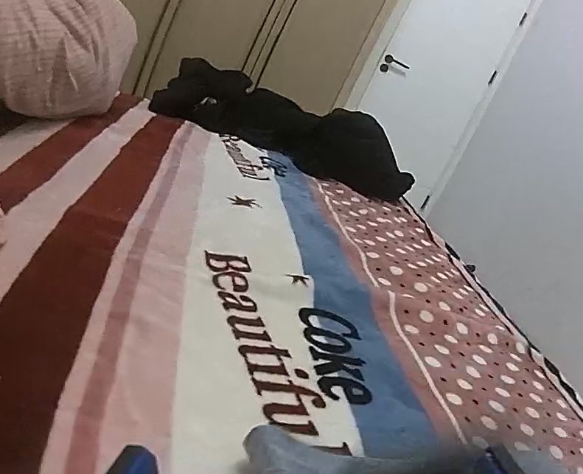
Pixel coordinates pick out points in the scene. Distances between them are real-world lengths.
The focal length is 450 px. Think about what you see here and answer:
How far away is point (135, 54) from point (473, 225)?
6.819 ft

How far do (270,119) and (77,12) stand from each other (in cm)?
54.1

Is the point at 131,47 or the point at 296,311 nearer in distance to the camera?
the point at 296,311

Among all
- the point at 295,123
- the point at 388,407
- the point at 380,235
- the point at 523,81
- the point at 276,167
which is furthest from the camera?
the point at 523,81

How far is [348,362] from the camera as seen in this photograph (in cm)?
40.4

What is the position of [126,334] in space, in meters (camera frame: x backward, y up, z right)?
(-0.324, -0.070, -0.127)

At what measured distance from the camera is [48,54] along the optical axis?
60.9 cm

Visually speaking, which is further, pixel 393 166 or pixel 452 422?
pixel 393 166

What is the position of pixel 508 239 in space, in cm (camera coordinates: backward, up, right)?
(-228.8, 2.1, 118.2)

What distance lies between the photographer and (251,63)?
192.6 cm

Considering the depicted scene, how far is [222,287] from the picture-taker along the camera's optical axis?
1.459ft

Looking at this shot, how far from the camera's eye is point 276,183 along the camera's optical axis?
0.84 m

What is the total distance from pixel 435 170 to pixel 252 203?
2.53 metres

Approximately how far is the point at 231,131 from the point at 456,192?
7.107ft

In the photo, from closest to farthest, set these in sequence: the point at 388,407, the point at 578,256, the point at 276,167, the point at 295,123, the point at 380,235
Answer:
the point at 388,407 < the point at 380,235 < the point at 276,167 < the point at 295,123 < the point at 578,256

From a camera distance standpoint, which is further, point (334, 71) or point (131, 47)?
point (334, 71)

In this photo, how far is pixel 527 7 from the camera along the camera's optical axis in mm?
2491

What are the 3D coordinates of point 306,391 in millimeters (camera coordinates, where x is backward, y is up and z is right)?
(-345, -122, 11)

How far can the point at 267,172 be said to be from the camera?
886mm

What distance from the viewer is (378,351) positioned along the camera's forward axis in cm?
44.0

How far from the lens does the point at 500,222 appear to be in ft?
7.82

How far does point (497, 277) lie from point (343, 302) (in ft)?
6.77

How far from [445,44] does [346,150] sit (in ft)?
6.71
